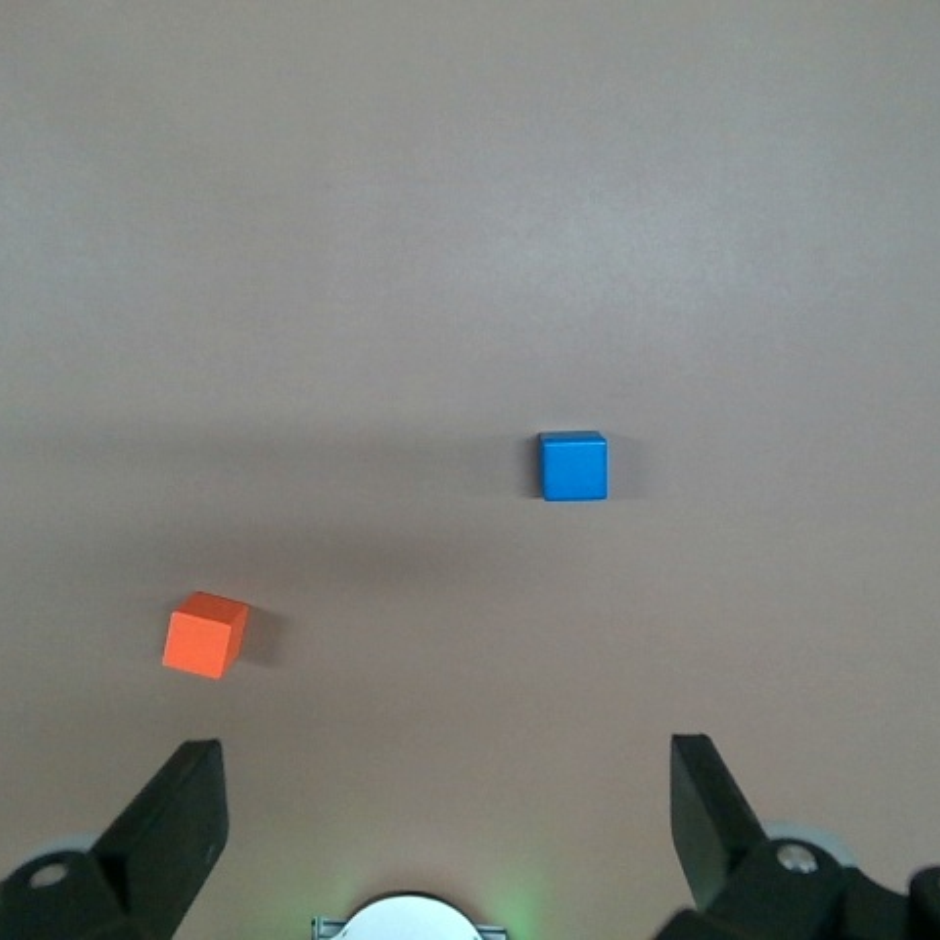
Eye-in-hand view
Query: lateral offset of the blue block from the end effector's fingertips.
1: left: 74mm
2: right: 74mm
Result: 2
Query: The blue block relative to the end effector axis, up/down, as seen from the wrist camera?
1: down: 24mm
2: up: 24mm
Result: 2
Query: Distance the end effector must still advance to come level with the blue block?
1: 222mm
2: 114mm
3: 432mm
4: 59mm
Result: 3
